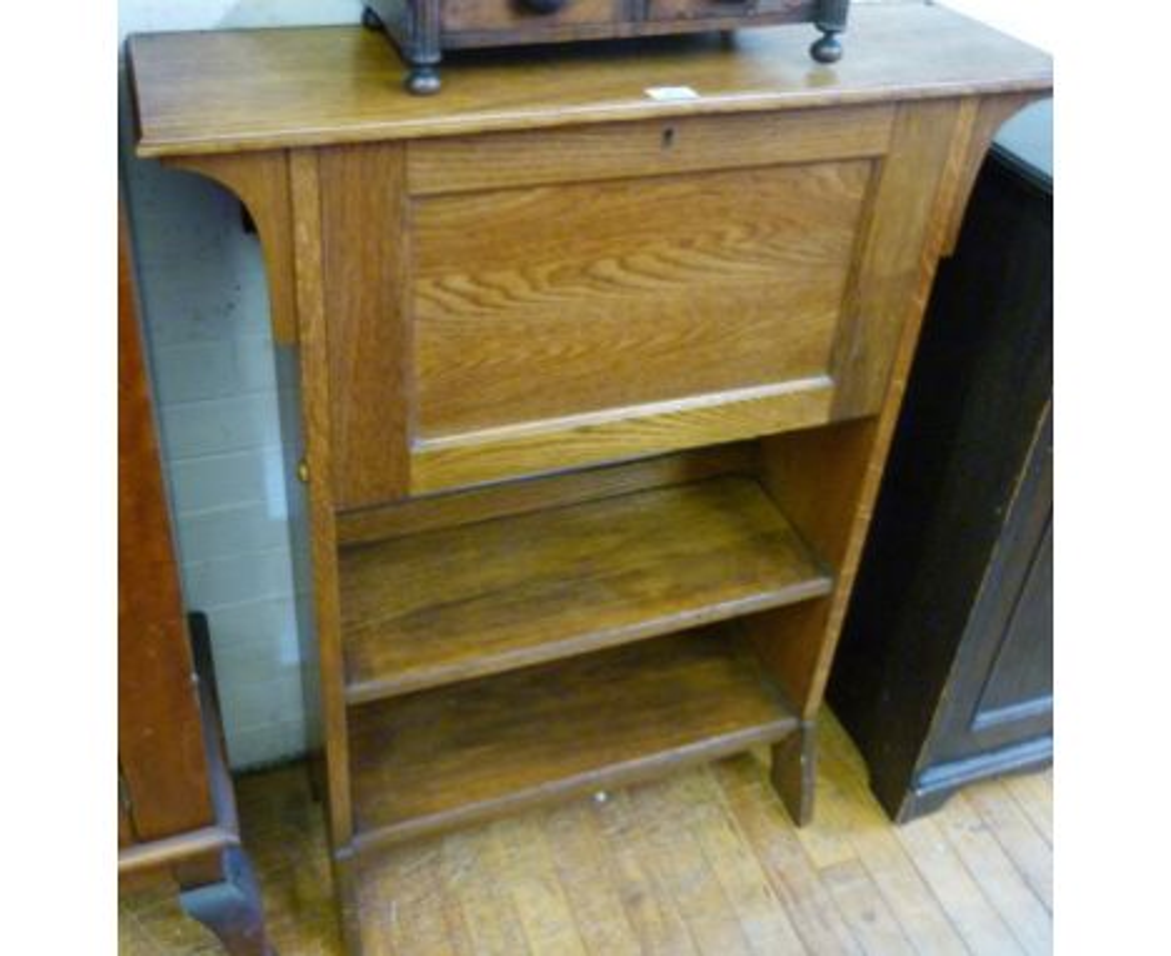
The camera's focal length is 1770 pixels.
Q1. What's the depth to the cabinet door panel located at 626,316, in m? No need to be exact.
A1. Approximately 2.17 m

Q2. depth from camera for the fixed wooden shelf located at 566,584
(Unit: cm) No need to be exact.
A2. Approximately 254 cm

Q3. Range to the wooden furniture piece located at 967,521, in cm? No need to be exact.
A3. Approximately 259 cm

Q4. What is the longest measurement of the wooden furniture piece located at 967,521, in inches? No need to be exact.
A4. Approximately 42 in

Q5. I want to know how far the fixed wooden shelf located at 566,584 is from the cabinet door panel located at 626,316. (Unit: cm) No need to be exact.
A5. Approximately 51 cm

